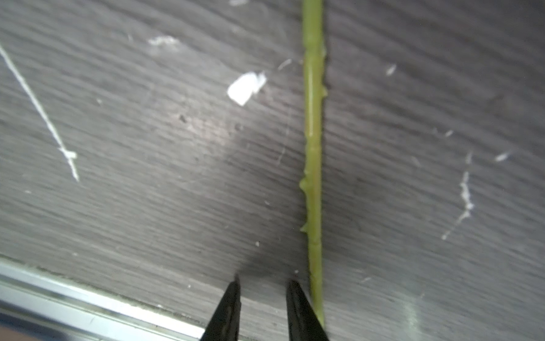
What's the camera depth reading for the point at x=380, y=255 (inches)? 3.2
Let me know the depth of the point at x=117, y=262. (Unit: inches) 3.7
What is the distance between the camera and the point at x=484, y=0 (inches)? 1.9
What's the camera's distance to the point at x=341, y=156 (inches)? 2.6
